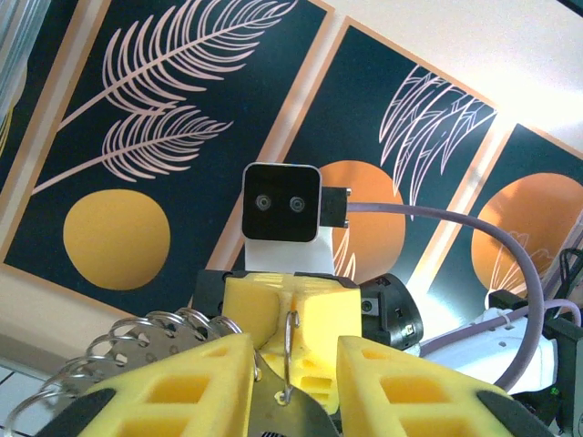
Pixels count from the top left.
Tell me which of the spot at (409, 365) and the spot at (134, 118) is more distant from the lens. the spot at (134, 118)
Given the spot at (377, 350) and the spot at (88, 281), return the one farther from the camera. the spot at (88, 281)
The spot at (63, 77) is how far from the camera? 56.5cm
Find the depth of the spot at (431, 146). 63.8cm
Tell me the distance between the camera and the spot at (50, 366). 62.8cm
